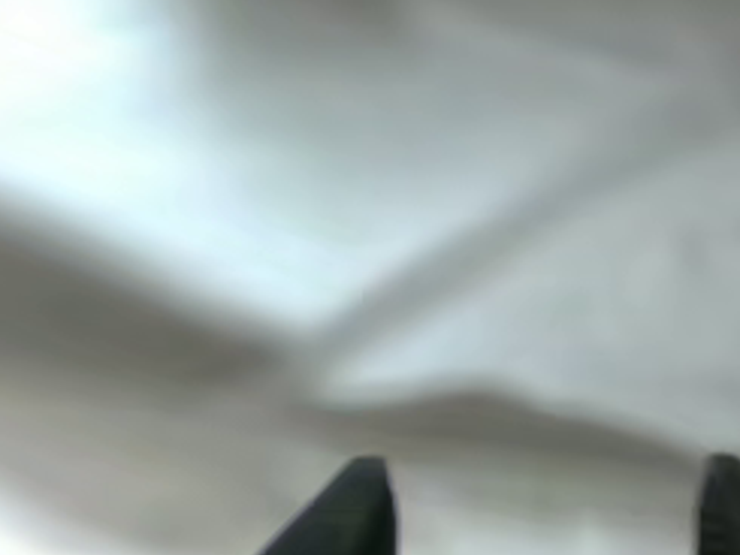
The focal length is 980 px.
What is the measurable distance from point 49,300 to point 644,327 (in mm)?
101

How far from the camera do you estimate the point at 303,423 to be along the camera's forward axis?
0.17m

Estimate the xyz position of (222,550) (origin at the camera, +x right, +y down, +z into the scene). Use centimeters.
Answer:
(-2.4, 4.5, 17.7)

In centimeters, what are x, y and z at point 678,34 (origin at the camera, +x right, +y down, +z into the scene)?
(5.3, -4.2, 16.0)

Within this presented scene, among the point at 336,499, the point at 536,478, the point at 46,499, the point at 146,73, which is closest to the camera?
the point at 336,499

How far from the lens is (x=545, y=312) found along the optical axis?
174 millimetres

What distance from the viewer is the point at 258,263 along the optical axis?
159mm

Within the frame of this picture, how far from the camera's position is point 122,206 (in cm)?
15.1

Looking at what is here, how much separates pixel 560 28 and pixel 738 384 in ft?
0.28

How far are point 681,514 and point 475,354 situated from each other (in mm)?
63

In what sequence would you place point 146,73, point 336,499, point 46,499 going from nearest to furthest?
point 336,499
point 146,73
point 46,499

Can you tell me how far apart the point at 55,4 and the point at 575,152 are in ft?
0.27

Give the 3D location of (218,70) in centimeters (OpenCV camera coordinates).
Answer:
(-2.1, -3.0, 14.7)

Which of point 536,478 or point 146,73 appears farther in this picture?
point 536,478

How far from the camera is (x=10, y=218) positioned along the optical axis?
0.15 m

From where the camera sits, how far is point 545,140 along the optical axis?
0.16 m

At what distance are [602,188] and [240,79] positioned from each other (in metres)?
0.06

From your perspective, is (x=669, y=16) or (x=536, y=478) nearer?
(x=669, y=16)

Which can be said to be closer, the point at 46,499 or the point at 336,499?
the point at 336,499

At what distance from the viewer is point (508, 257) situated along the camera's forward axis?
6.62 inches

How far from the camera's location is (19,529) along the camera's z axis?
0.17m

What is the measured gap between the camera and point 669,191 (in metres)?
0.17

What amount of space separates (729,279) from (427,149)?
0.219 ft
